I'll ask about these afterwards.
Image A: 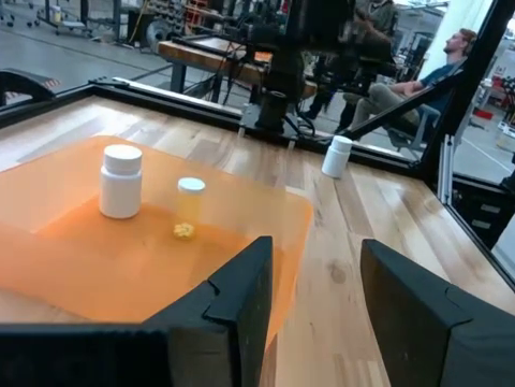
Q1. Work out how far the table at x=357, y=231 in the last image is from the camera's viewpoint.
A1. 48.9 centimetres

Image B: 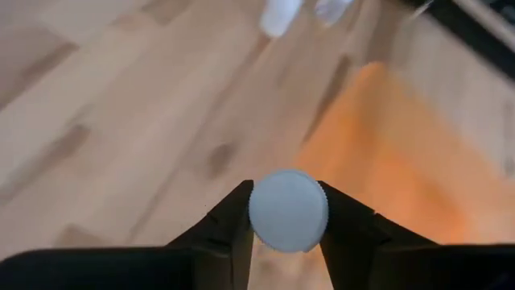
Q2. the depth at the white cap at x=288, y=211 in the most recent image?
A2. 8.3 centimetres

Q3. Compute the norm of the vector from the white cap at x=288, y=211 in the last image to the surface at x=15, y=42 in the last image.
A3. 26.1 centimetres

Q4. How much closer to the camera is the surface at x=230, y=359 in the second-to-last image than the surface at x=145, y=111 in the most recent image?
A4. 16.4 centimetres

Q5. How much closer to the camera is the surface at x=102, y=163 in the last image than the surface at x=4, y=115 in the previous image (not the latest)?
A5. 34.7 centimetres

